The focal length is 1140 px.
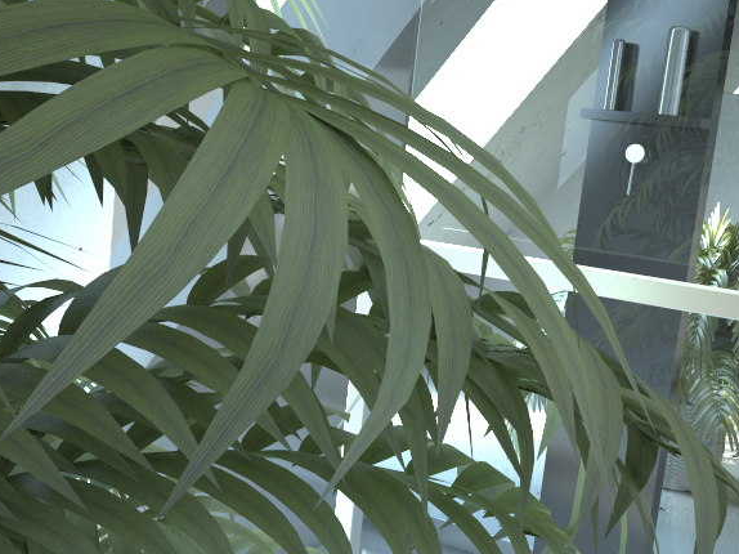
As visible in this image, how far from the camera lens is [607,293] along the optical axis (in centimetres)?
138

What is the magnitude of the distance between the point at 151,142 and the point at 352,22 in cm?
131

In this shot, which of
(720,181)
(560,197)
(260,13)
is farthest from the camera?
(560,197)

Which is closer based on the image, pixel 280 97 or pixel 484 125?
pixel 280 97

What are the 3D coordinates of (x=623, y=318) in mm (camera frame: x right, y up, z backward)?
(329, -55, -1499)

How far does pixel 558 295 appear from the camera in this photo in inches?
60.8

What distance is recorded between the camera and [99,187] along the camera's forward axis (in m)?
0.46

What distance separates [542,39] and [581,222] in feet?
0.81

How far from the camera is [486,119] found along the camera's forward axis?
5.19 feet

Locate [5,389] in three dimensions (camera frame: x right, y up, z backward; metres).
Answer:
(-0.13, -0.04, -0.39)

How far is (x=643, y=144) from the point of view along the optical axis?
147cm

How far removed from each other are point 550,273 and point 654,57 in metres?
0.31

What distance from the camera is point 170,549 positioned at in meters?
0.41

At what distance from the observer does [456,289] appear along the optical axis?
396 mm

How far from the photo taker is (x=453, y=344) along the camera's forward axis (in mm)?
379

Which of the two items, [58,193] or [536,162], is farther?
[58,193]

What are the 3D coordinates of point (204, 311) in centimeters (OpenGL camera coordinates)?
(-6, -1, -42)

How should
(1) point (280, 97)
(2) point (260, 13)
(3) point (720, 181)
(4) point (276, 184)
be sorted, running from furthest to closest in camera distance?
1. (3) point (720, 181)
2. (2) point (260, 13)
3. (4) point (276, 184)
4. (1) point (280, 97)

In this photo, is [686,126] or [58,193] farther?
[58,193]

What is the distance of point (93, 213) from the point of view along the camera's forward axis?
77.7 inches

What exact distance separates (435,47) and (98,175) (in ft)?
3.95

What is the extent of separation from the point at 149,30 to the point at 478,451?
1.47m

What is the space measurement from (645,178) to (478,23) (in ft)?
1.04
